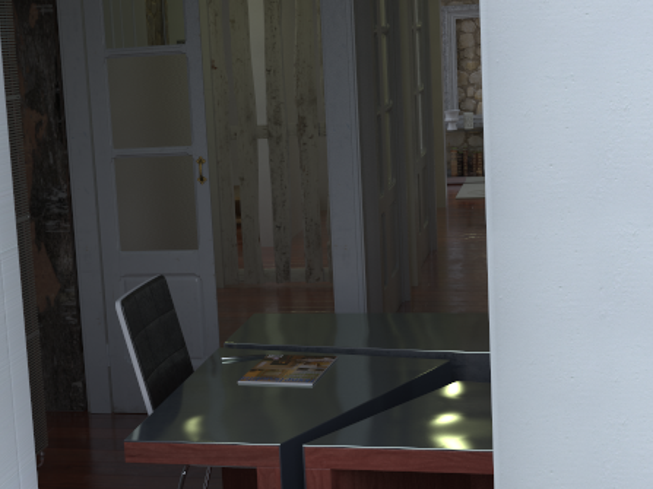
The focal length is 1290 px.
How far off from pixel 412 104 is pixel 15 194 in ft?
14.5

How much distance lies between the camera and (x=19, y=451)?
2581 mm

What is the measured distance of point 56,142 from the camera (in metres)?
5.59

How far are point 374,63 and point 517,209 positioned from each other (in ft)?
13.9

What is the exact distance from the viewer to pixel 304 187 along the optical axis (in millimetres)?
8343

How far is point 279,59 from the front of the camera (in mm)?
8230

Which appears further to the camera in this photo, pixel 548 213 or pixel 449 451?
pixel 449 451

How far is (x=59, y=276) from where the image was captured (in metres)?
5.69

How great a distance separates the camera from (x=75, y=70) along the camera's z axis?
18.0 ft

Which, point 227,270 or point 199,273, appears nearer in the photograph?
point 199,273

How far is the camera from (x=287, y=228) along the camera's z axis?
841 centimetres

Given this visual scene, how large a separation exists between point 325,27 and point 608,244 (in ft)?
10.0

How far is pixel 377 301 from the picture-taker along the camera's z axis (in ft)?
21.9

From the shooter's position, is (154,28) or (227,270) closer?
(154,28)

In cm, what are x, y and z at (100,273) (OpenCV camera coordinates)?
(-99, 13, 563)

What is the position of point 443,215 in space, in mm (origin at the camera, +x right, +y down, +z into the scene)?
(993, -252, 11290)

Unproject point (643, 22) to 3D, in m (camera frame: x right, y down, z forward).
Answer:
(0.55, -0.39, 2.31)

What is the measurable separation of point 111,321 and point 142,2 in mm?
1403

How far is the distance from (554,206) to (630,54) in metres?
0.30

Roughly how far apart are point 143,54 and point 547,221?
3.35m

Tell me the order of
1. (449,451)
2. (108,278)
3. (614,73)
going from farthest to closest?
(108,278) → (449,451) → (614,73)

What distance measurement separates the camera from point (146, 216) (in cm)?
557

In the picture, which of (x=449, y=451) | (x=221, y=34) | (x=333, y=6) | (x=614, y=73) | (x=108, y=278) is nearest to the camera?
(x=614, y=73)
